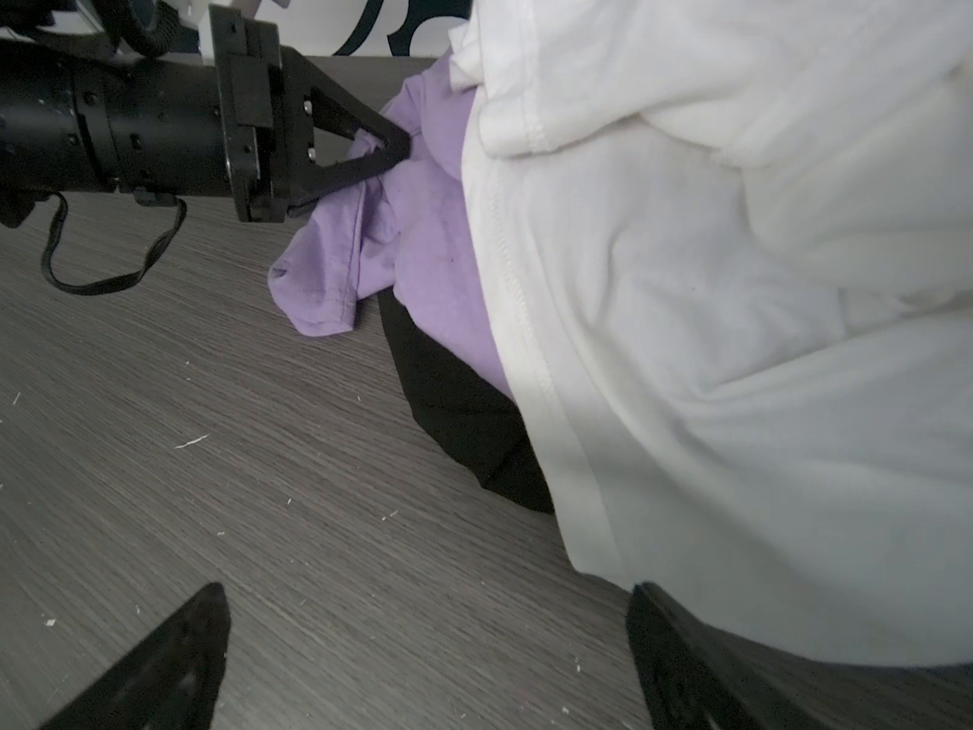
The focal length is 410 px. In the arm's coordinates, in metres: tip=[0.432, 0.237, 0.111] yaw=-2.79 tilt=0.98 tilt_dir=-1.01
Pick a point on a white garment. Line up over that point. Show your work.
White garment: pixel (759, 315)
Where the gripper would land: (503, 594)
Gap right in the image ≈ 0.091 m
Gap up in the image ≈ 0.066 m
Image right, in the arm's axes = (cos(yaw), sin(yaw)) = (cos(-2.79), sin(-2.79)) = (-0.939, -0.344)
Image up, in the arm's axes = (-sin(yaw), cos(yaw)) = (0.344, -0.939)
Move = gap right × image right + gap up × image up = 0.091 × (-0.939, -0.344) + 0.066 × (0.344, -0.939) = (-0.063, -0.093) m
New position = tip + move = (0.432, 0.237) + (-0.063, -0.093) = (0.369, 0.144) m
Length of the move = √((-0.063)² + (-0.093)²) = 0.112 m
Lined up before the move (within 0.02 m)? 0.112 ≥ 0.02, so no
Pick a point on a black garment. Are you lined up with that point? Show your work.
Black garment: pixel (455, 405)
Where the gripper would land: (503, 594)
Gap right in the image ≈ -0.011 m
Gap up in the image ≈ 0.069 m
Image right, in the arm's axes = (cos(yaw), sin(yaw)) = (cos(-2.79), sin(-2.79)) = (-0.939, -0.344)
Image up, in the arm's axes = (-sin(yaw), cos(yaw)) = (0.344, -0.939)
Move = gap right × image right + gap up × image up = -0.011 × (-0.939, -0.344) + 0.069 × (0.344, -0.939) = (0.034, -0.061) m
New position = tip + move = (0.432, 0.237) + (0.034, -0.061) = (0.466, 0.176) m
Length of the move = √(0.034² + (-0.061)²) = 0.070 m
Lined up (within 0.02 m)? 0.070 ≥ 0.02, so no
